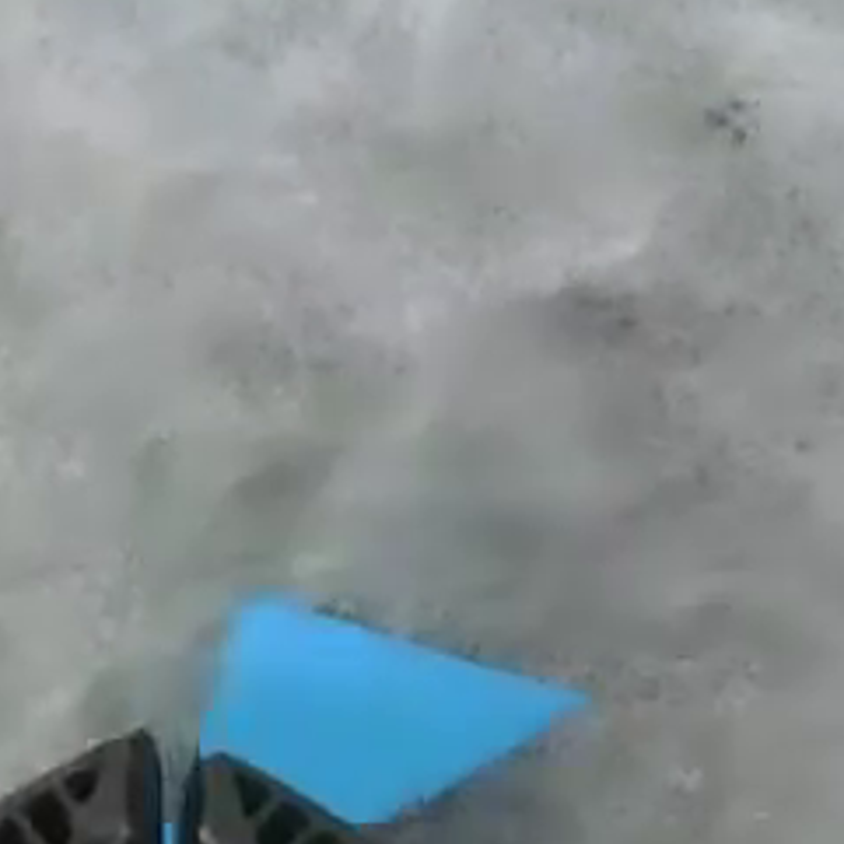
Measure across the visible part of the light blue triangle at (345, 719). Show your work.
Physical span ≈ 2.7 cm
Endpoints: (214, 679), (488, 763)
Span in pixels = √((488 − 214)² + (763 − 679)²) = 287 px
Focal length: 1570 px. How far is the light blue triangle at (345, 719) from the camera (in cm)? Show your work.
Distance from the camera = focal length × physical span / span in pixels = 1570 × 2.7 / 287 = 14.8 cm
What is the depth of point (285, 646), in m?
0.148
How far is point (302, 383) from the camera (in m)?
0.164
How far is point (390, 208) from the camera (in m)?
0.170
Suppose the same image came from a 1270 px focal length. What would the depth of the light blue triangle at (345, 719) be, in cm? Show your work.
Distance from the camera = focal length × physical span / span in pixels = 1270 × 2.7 / 287 = 11.9 cm
